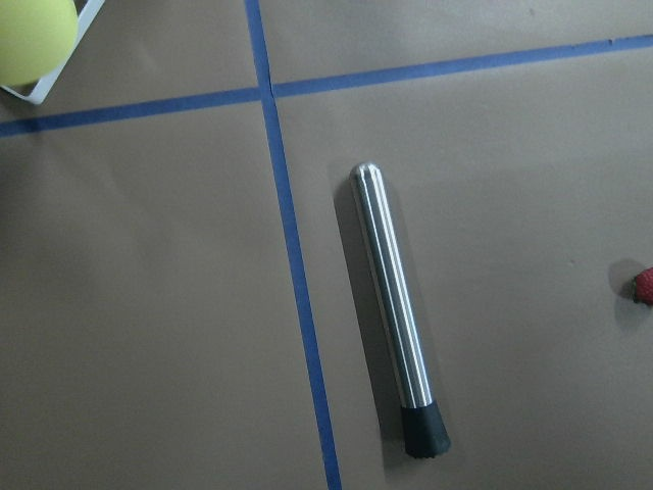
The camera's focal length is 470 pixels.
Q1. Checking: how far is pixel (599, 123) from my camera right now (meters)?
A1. I'd estimate 0.361 meters.

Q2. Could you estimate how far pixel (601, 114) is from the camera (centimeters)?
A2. I'd estimate 36.1 centimeters.

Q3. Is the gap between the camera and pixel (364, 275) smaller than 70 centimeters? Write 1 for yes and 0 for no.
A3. 1

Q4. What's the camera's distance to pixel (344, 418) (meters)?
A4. About 0.342 meters.

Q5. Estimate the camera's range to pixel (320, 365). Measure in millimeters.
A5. 340 millimeters or so.

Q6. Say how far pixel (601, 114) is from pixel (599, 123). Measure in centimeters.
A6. I get 0.7 centimeters.

